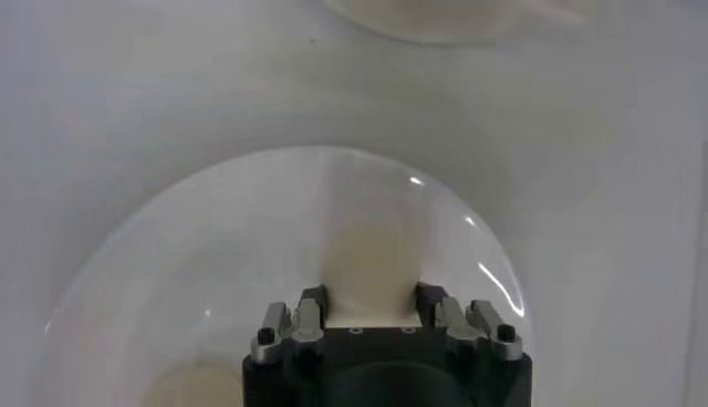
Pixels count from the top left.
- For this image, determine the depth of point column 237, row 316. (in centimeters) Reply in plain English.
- Point column 237, row 316 lies at roughly 23.2 centimeters from the camera.
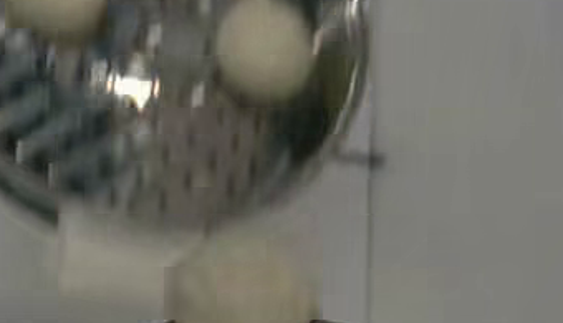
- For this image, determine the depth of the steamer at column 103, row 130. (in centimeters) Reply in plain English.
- The steamer at column 103, row 130 lies at roughly 36.3 centimeters from the camera.
